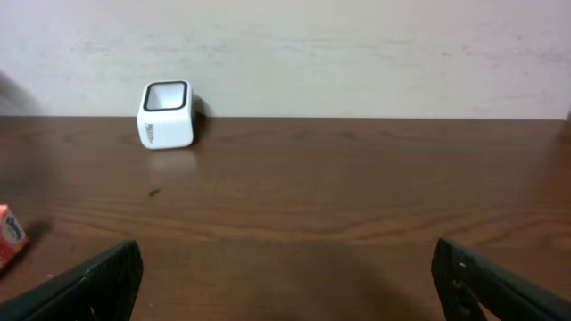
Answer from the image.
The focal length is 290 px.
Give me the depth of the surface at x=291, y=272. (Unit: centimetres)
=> It's about 29 centimetres away.
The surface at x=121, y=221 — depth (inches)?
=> Depth: 14 inches.
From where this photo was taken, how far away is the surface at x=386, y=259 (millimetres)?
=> Somewhere near 298 millimetres.
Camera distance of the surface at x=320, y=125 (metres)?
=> Its depth is about 0.58 metres.
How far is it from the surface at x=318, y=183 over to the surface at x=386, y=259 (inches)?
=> roughly 6 inches
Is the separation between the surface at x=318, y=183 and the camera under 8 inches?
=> no
